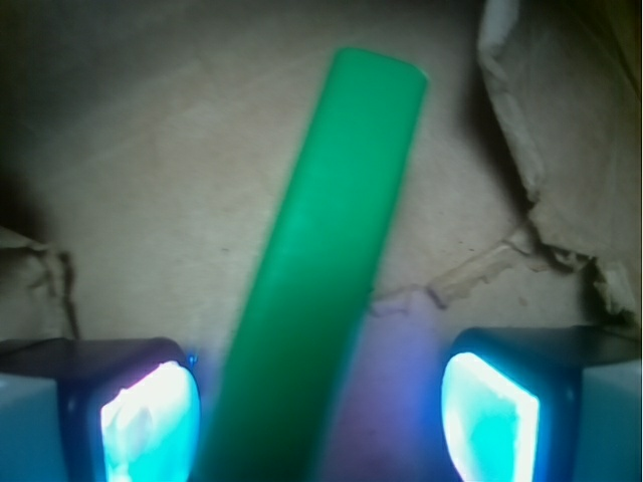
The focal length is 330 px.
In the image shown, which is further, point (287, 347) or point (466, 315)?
point (466, 315)

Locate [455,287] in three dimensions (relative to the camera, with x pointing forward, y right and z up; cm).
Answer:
(6.7, 3.1, -0.9)

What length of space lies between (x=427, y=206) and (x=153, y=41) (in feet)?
0.24

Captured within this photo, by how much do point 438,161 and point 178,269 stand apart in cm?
6.0

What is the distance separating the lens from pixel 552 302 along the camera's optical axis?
0.216 feet

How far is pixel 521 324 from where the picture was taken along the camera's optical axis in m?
0.07

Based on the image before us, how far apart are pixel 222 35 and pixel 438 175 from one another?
0.06 m

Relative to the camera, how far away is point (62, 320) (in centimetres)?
6.6

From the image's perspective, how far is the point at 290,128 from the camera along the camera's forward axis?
7.4 cm

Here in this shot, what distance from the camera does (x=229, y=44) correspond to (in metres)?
0.08

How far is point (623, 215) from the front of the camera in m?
0.07

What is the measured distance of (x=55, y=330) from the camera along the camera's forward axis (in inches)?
2.56

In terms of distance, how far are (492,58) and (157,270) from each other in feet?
0.26

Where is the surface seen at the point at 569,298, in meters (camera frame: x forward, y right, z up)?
(0.066, 0.055, -0.011)

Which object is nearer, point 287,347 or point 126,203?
point 287,347

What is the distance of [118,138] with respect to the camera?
74 millimetres

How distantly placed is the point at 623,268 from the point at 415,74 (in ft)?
0.20

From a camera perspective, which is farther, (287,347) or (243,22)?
(243,22)

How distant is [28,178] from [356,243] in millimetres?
78

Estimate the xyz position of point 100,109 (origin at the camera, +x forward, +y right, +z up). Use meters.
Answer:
(0.074, -0.048, 0.032)

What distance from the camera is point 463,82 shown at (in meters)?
0.07
